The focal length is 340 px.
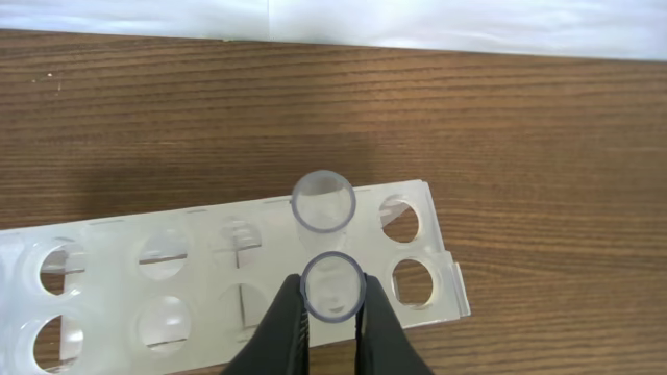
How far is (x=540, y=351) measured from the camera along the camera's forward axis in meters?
0.213

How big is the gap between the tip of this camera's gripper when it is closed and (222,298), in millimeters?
43

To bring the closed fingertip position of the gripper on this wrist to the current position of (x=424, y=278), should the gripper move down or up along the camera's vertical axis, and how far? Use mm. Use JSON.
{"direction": "down", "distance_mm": 26}

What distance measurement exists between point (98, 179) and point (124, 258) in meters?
0.126

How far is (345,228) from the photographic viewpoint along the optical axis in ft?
0.422

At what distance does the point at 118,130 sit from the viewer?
0.224 m

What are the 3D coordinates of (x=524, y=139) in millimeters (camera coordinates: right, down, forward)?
(149, -40, 262)

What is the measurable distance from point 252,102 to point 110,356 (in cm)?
17.6

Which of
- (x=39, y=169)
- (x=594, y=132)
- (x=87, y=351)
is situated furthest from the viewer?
(x=594, y=132)

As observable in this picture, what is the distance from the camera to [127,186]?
0.698 ft

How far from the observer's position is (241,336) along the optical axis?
116mm

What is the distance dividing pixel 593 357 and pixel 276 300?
236mm

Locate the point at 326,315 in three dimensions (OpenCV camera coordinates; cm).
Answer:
(-0.1, 3.1, 8.4)

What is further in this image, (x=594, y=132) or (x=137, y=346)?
(x=594, y=132)

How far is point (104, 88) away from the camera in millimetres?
233

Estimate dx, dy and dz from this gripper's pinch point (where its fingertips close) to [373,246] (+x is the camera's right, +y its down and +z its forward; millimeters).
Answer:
(15, -10, 29)

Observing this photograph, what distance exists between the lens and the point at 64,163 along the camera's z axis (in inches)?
8.43

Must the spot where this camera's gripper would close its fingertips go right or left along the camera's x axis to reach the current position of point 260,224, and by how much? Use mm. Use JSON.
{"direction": "left", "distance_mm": 26}

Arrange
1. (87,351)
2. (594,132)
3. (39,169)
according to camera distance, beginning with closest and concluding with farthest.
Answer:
(87,351) < (39,169) < (594,132)

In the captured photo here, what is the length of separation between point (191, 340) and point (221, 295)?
0.017 metres

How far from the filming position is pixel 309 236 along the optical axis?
0.126 meters

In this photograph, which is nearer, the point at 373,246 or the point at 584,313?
the point at 373,246

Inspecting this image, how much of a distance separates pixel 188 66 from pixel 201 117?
0.043 meters

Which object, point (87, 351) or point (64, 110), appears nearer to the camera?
point (87, 351)

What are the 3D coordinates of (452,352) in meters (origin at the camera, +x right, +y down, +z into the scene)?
(0.074, 0.099, 0.207)

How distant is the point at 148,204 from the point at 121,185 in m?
0.022

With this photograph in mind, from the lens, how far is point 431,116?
0.847ft
